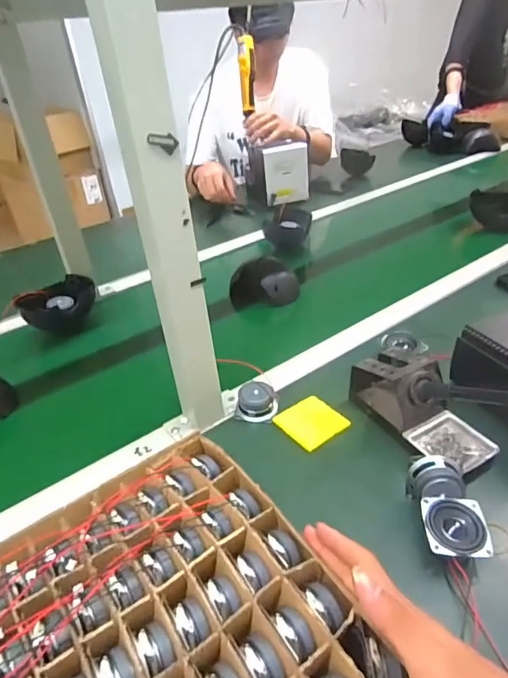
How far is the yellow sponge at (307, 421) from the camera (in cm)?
54.5
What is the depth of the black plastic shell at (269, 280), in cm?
80.9
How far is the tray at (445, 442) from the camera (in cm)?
49.0
